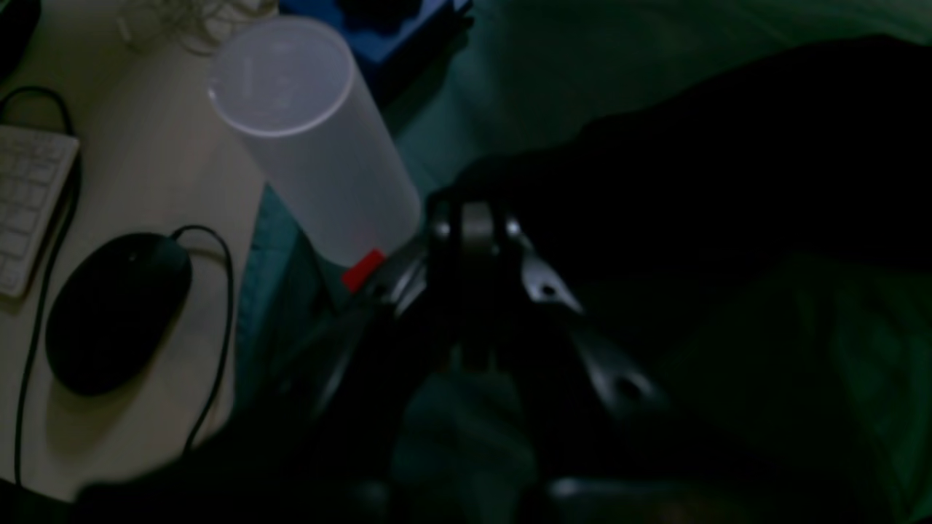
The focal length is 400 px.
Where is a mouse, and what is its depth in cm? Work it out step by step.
Pixel: (113, 305)
Edge pixels: (121, 384), (180, 228)
Apparent span = sqrt((180 - 121)^2 + (384 - 228)^2) = 167 px
True span ≈ 10.7 cm
Distance from the camera = focal length * true span / apparent span = 400 * 10.7 / 167 = 25.6 cm
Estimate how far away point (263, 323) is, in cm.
25.8
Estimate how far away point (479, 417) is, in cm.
24.2
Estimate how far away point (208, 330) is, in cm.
25.8
